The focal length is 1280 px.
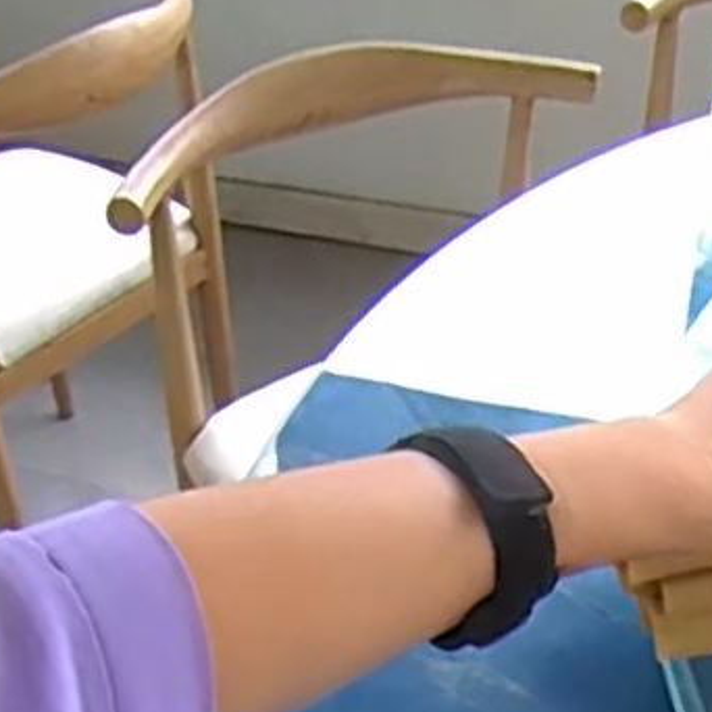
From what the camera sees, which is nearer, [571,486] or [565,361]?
[571,486]

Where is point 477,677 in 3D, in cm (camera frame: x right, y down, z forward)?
(5.0, 13.1, 51.4)

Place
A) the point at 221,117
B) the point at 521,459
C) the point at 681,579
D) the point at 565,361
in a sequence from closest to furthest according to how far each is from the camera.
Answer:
the point at 521,459 < the point at 681,579 < the point at 565,361 < the point at 221,117

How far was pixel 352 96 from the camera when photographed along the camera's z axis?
1.221 m

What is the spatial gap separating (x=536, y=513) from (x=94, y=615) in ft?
0.453

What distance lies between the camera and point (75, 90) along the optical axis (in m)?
1.283

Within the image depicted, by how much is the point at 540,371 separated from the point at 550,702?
0.373 metres

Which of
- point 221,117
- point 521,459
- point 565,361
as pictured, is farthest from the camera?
point 221,117

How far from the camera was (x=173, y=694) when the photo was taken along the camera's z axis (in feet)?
0.973

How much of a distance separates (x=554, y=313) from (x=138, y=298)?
0.675 meters

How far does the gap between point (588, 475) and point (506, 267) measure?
0.477 m

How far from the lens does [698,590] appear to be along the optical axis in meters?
0.477

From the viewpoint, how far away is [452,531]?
0.349m

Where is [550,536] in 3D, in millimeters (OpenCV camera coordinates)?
(57, 53, 373)

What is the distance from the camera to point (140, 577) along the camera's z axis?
298 mm

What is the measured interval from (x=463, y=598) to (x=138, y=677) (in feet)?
0.360

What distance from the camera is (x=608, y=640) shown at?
0.534 metres

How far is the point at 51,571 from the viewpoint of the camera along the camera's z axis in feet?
0.940

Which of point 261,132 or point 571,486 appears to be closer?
point 571,486

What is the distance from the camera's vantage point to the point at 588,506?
1.254 ft

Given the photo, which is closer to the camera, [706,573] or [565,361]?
[706,573]

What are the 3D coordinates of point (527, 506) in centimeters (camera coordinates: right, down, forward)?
(4.9, 4.3, 36.5)

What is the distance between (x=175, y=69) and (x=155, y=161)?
1.267ft
